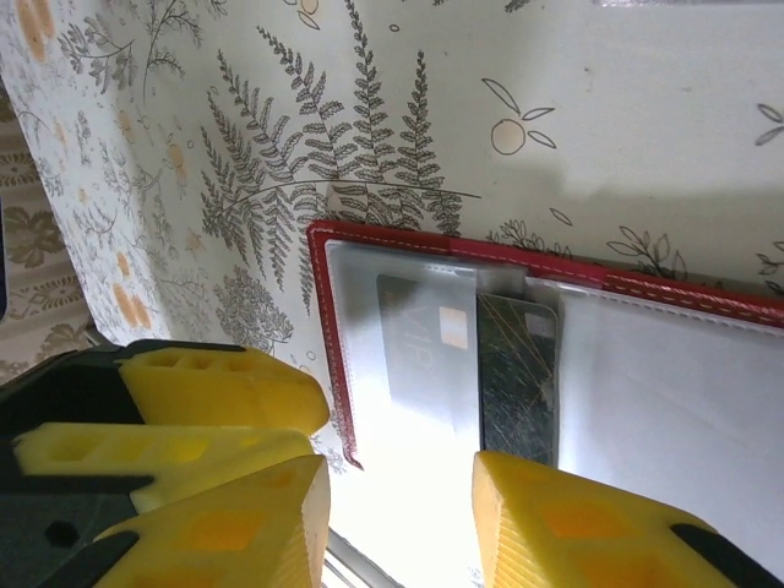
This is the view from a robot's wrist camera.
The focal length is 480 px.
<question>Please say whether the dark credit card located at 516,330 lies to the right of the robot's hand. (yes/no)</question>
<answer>Yes.</answer>
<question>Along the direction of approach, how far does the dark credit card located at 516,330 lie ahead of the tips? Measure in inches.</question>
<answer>Around 1.3 in to go.</answer>
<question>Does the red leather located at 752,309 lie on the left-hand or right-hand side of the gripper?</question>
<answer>Looks like right.</answer>
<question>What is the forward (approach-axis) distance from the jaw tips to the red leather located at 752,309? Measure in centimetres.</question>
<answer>0.5 cm or so.</answer>
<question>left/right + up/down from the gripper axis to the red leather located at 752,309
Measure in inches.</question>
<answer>Go 2.5 in to the right and 1.3 in up.</answer>
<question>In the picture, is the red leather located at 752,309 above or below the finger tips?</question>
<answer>The red leather located at 752,309 appears above the finger tips in the picture.</answer>
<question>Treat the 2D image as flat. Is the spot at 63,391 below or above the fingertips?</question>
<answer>In the 2D image, the spot at 63,391 is above the fingertips.</answer>
